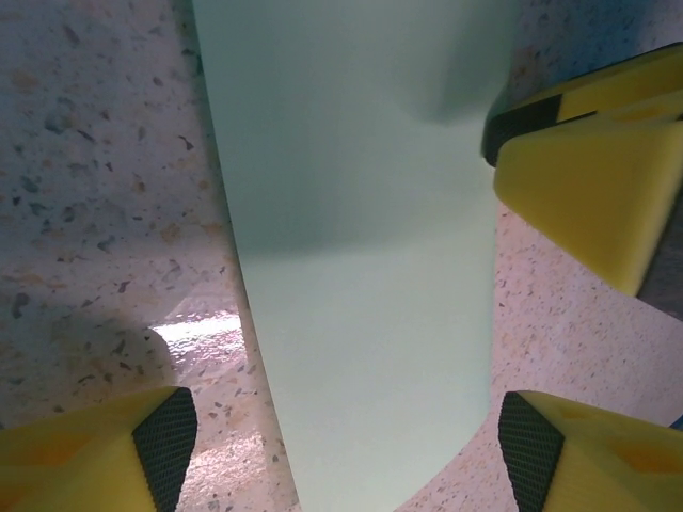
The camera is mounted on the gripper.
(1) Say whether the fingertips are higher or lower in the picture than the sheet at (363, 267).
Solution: lower
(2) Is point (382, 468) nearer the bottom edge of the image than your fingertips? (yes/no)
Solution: yes
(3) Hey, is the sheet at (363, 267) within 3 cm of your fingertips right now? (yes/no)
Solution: no
